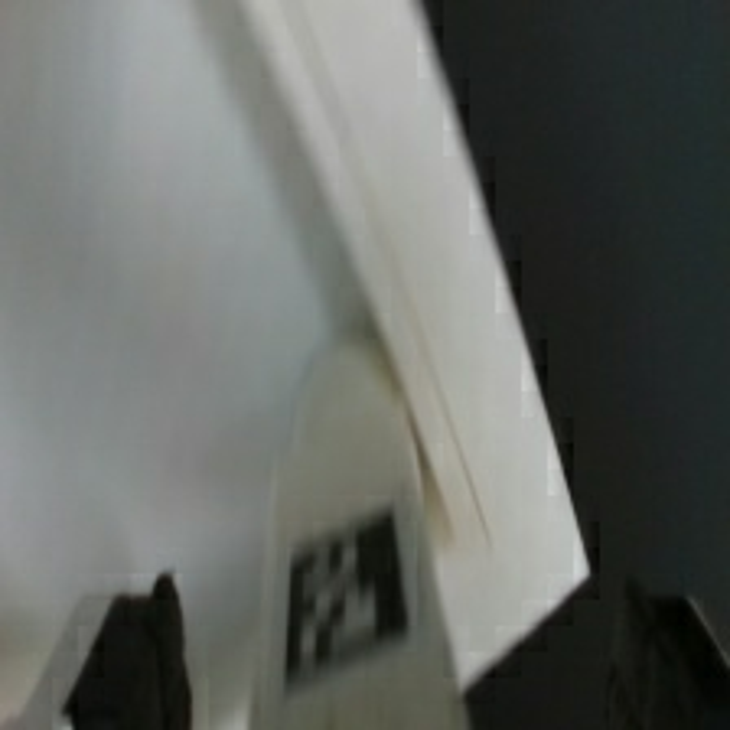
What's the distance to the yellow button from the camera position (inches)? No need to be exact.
not found
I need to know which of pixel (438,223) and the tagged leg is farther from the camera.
pixel (438,223)
